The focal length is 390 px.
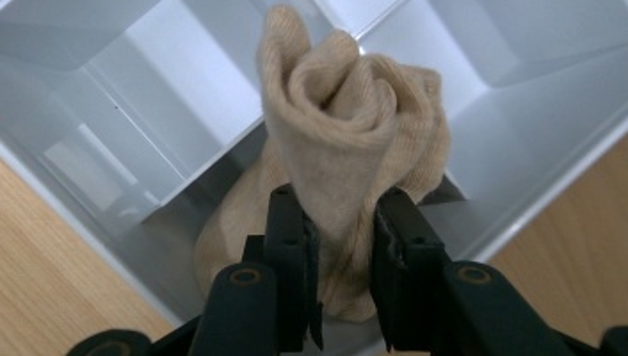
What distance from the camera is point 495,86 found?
17.6cm

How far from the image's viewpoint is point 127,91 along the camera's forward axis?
15.0 centimetres

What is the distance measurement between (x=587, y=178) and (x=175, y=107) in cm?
19.6

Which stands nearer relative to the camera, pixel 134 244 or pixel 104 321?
pixel 134 244

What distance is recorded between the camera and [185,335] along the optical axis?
0.063 m

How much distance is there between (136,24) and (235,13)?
0.039 metres

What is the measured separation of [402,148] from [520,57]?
0.120 metres

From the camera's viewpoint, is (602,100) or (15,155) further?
(602,100)

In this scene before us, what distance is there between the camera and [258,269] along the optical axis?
0.068 meters

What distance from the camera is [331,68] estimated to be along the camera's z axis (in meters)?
0.083

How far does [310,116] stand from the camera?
0.078m

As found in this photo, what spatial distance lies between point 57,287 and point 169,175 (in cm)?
6.7

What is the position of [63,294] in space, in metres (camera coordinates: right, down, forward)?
(-0.105, 0.049, 0.156)

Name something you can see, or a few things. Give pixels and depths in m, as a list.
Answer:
- rolled beige sock [344,141]: 0.077 m

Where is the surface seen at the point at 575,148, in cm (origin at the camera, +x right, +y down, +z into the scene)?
(7.1, -0.8, 10.7)

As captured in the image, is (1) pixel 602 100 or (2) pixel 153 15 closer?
(1) pixel 602 100

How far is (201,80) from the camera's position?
15.5cm

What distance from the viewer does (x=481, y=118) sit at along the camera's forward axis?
0.572ft
